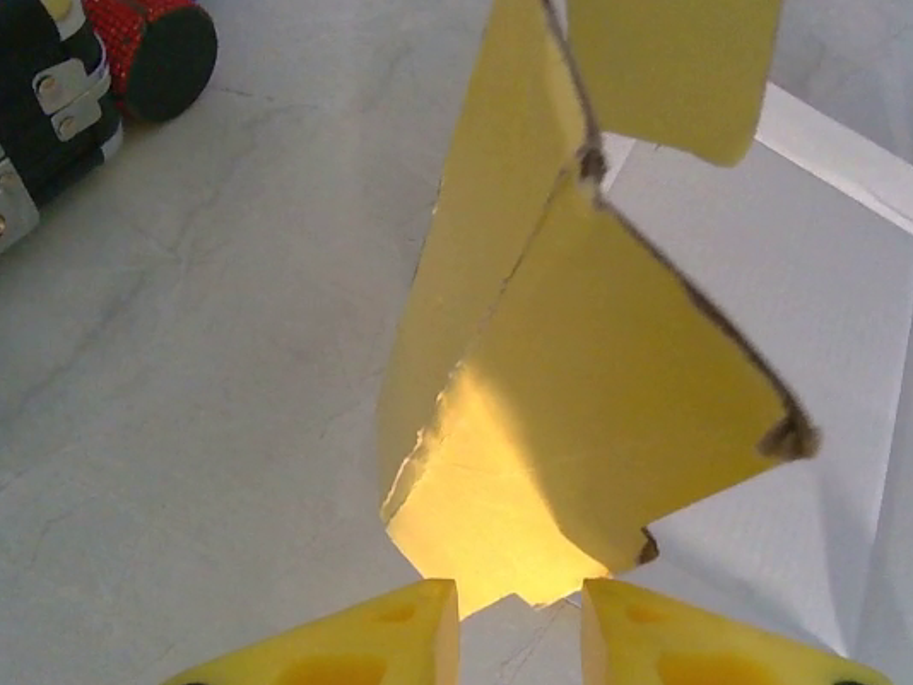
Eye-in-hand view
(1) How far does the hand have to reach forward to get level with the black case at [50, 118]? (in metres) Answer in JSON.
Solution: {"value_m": 0.105}
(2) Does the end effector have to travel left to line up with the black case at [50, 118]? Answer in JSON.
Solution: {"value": true}
